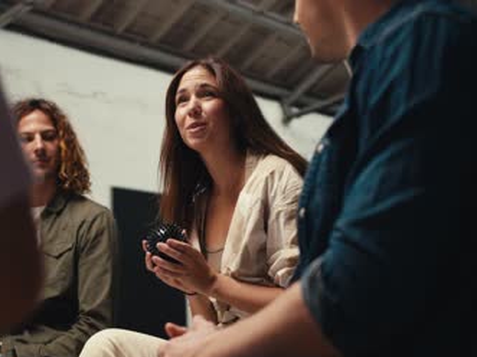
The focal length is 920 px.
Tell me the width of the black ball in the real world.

0.09 metres

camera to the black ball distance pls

2.13 metres

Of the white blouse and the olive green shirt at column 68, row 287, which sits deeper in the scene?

the olive green shirt

